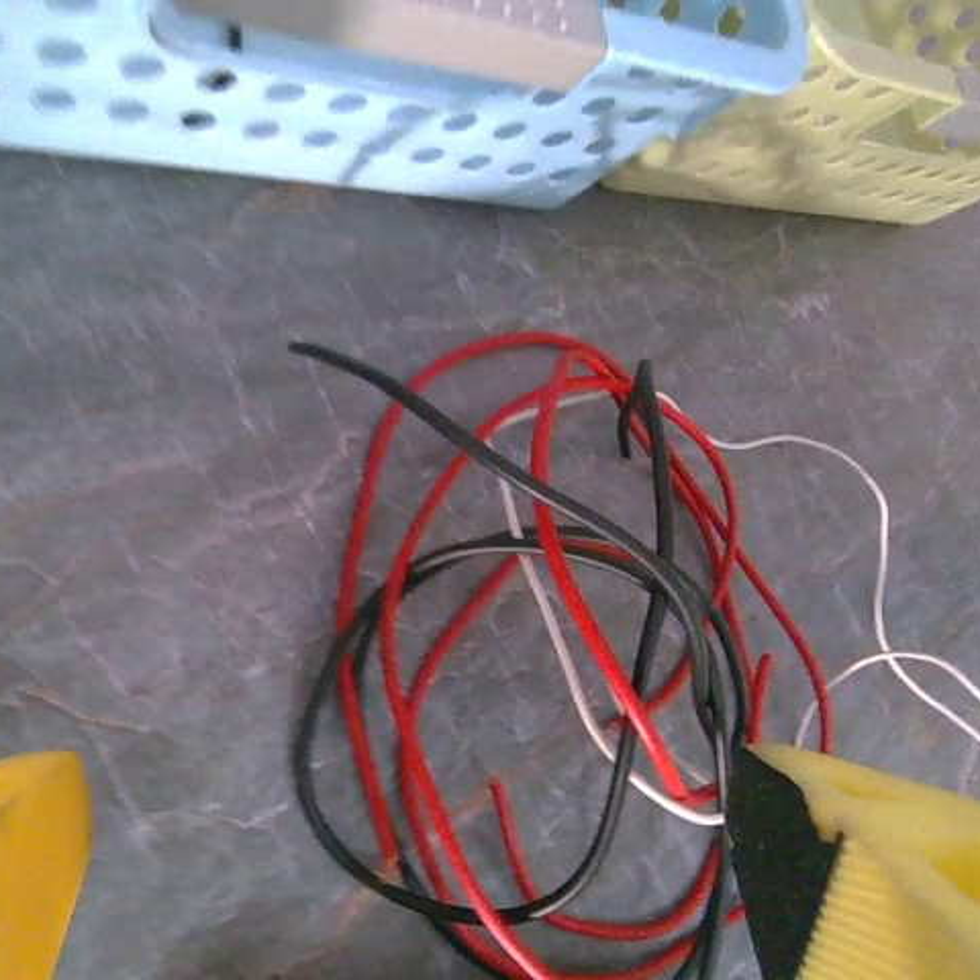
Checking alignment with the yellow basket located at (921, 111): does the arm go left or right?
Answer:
right
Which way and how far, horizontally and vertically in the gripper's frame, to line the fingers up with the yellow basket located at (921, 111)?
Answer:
14.2 cm to the right, 7.1 cm up
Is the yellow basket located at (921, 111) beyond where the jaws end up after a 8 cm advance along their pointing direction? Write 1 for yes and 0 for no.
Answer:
1
